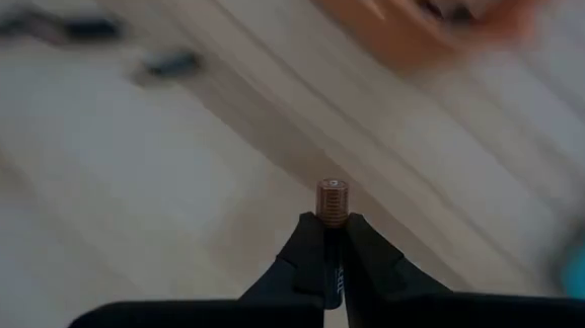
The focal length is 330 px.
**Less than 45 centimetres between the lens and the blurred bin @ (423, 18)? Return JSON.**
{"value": true}

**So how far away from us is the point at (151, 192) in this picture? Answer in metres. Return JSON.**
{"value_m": 0.199}

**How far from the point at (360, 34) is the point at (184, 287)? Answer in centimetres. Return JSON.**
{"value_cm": 18.3}

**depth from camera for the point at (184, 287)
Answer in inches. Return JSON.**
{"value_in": 7.7}

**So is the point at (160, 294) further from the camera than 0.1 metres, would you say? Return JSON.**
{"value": true}

